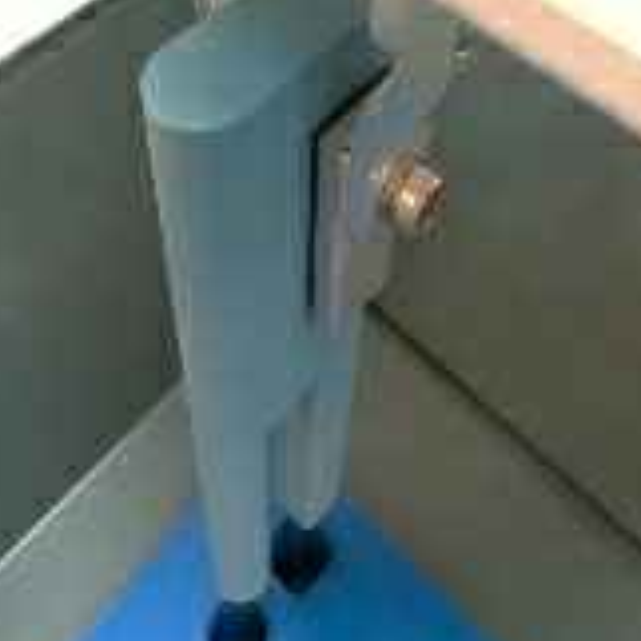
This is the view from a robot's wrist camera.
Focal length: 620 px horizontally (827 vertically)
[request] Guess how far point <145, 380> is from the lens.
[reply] 0.333 meters
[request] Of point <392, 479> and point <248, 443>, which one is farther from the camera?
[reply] Point <392, 479>
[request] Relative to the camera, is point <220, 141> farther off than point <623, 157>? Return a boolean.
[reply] False
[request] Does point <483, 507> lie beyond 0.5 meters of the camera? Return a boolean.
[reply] False
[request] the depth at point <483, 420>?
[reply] 0.329 meters
